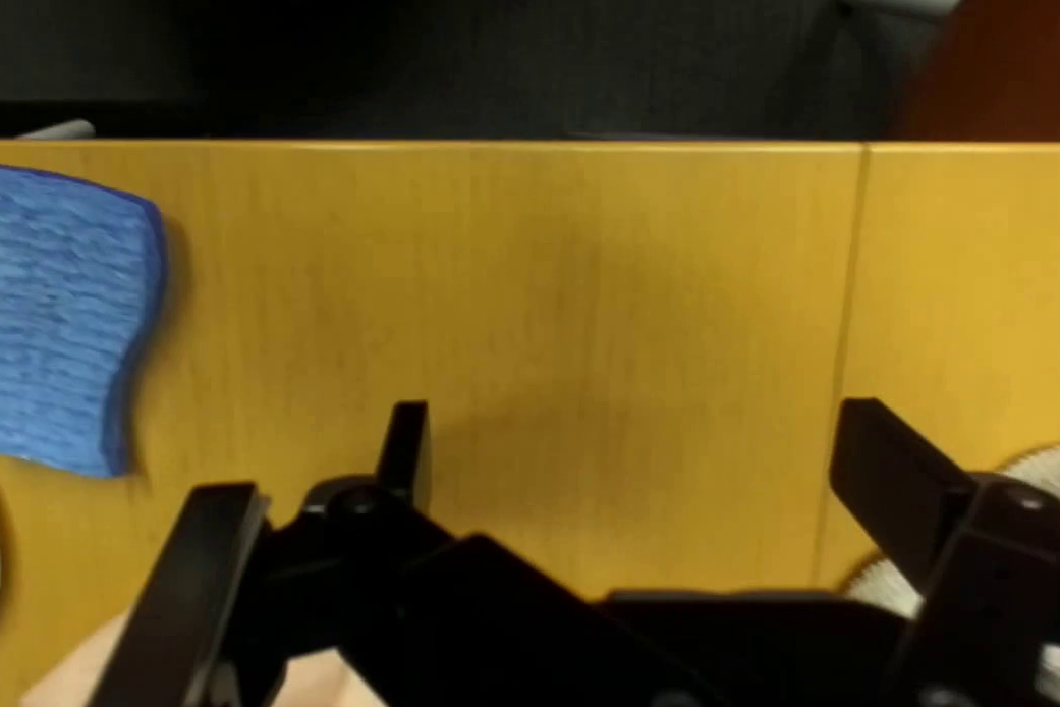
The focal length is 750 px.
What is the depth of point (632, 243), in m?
0.285
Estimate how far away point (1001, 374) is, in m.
0.297
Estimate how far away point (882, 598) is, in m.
0.312
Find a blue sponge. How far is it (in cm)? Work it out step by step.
Pixel: (75, 262)
Opposite edges: (18, 457), (76, 180)
Apparent size = sqrt((76 - 18)^2 + (457 - 180)^2) = 283 px
Physical size ≈ 11.3 cm
Depth = focal length * physical size / apparent size = 750 * 11.3 / 283 = 29.9 cm
